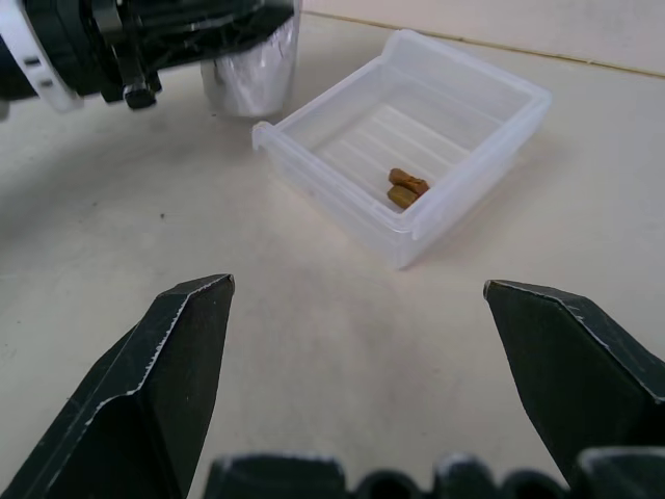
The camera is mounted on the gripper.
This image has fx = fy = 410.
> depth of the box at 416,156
The camera is 23.6 cm from the box at 416,156.
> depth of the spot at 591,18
The camera is 29.1 cm from the spot at 591,18.
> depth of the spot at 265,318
The camera is 19.0 cm from the spot at 265,318.
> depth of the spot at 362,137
The camera is 25.0 cm from the spot at 362,137.
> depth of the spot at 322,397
The camera is 16.7 cm from the spot at 322,397.
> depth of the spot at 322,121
The camera is 25.2 cm from the spot at 322,121.
